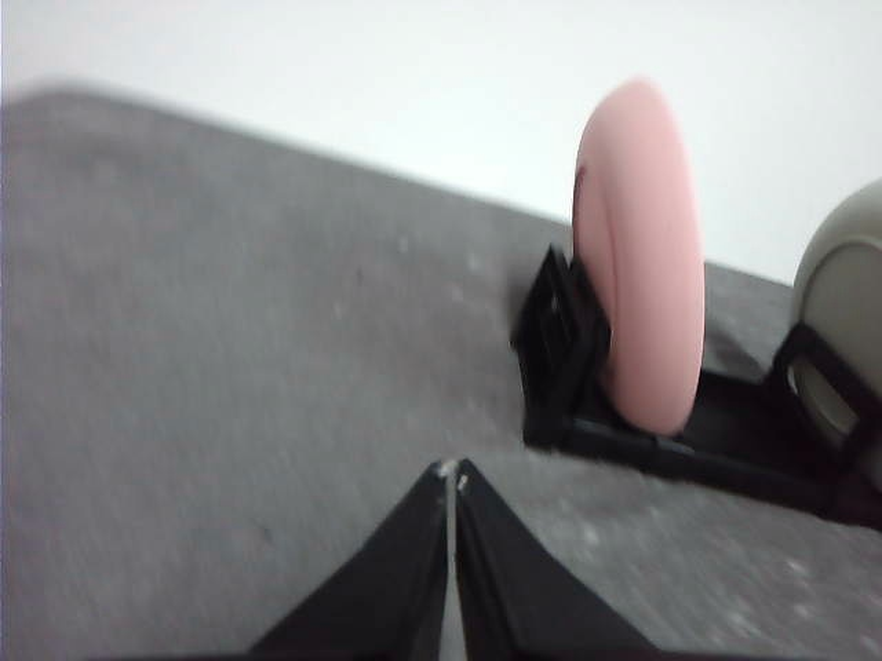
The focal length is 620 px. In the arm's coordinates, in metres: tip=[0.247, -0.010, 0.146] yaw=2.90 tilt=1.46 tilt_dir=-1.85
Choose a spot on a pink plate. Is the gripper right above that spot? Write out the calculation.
Pink plate: pixel (642, 254)
Spot straight below the gripper: below the image
Gap right in the image ~ 0.084 m
Gap up in the image ~ 0.165 m
Image right, in the arm's axes = (cos(yaw), sin(yaw)) = (cos(2.90), sin(2.90)) = (-0.971, 0.239)
Image up, in the arm's axes = (-sin(yaw), cos(yaw)) = (-0.239, -0.971)
Move = gap right * image right + gap up * image up = 0.084 * (-0.971, 0.239) + 0.165 * (-0.239, -0.971) = (-0.121, -0.140) m
New position = tip + move = (0.247, -0.010) + (-0.121, -0.140) = (0.126, -0.150) m
Length of the move = sqrt((-0.121)**2 + (-0.140)**2) = 0.185 m
Lined up (within 0.02 m)? 0.185 >= 0.02, so no
